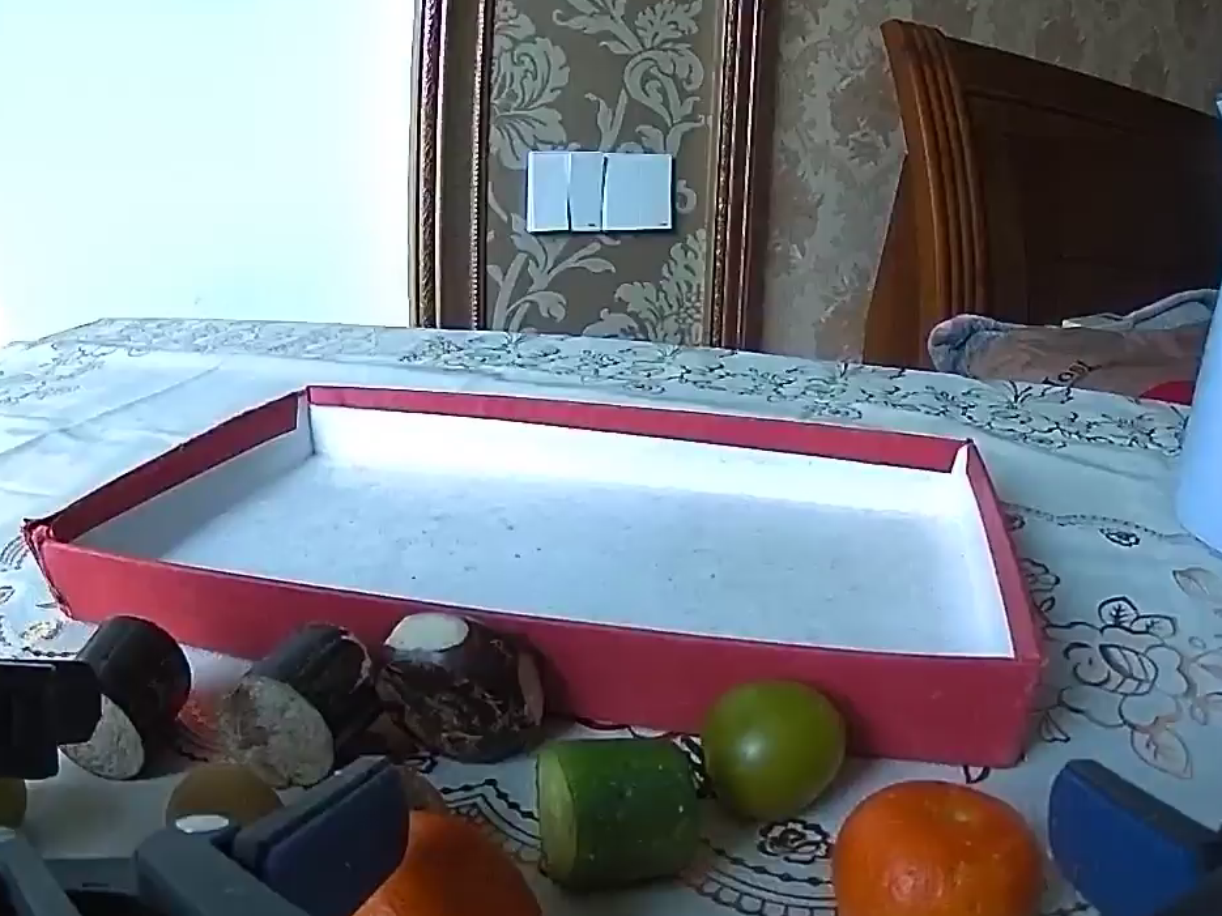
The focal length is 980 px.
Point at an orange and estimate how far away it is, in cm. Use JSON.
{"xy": [937, 872], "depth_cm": 17.9}
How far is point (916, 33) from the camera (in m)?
1.209
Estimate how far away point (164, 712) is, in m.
0.227
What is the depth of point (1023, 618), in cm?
26.9
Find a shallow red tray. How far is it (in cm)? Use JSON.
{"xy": [549, 650], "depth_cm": 25.0}
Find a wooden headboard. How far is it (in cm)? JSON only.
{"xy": [1046, 199], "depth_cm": 133.4}
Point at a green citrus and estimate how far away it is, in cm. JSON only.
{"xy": [774, 748], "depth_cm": 22.4}
